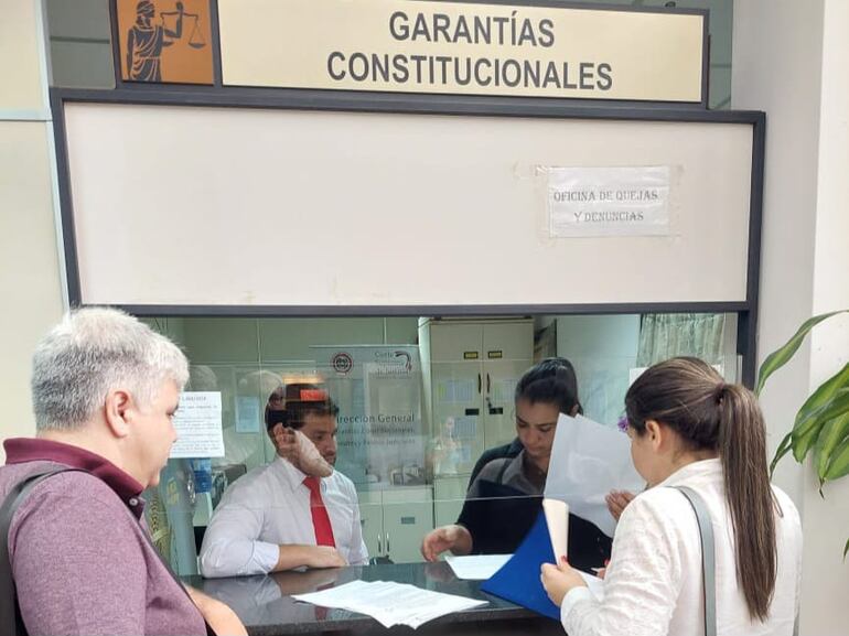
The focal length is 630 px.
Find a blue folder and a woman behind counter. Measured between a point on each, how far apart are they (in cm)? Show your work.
Blue folder: at (527, 573), depth ~ 116.7 cm
Woman behind counter: at (520, 480), depth ~ 146.3 cm
Difference in the image plane ~ 10.3 cm
Depth difference = 146.3 - 116.7 = 29.6 cm
Distance = sqrt(difference in the image plane**2 + depth difference**2) = sqrt(10.3**2 + 29.6**2) = 31.3 cm
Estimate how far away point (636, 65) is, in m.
1.316
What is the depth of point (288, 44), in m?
1.228
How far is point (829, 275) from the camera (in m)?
1.271
